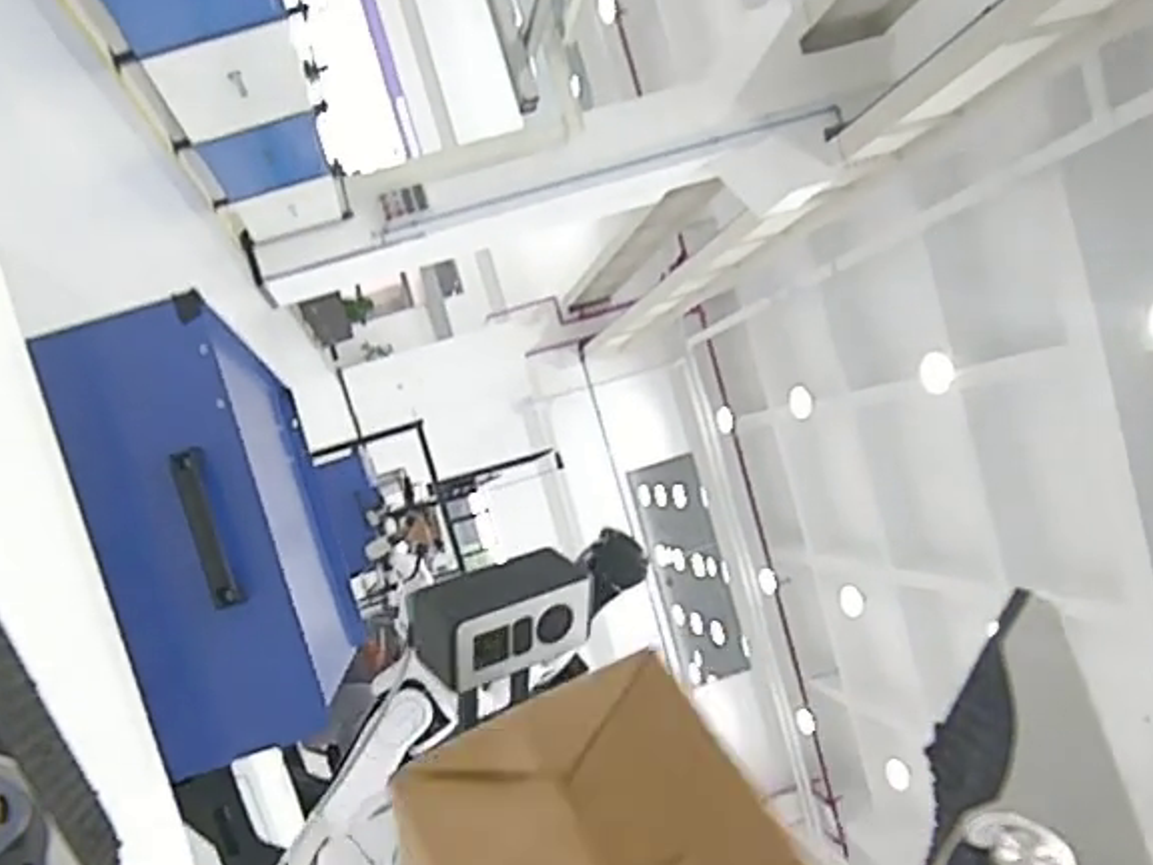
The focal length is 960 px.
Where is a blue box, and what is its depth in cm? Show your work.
Location: (185, 447)
Edge pixels: (138, 309), (279, 744)
Apparent size = √((279 - 138)² + (744 - 309)²) = 457 px
Real size ≈ 39.3 cm
Distance = focal length · real size / apparent size = 960 · 39.3 / 457 = 82.6 cm
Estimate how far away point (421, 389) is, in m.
6.786
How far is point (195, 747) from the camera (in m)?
0.817
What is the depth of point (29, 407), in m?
0.704
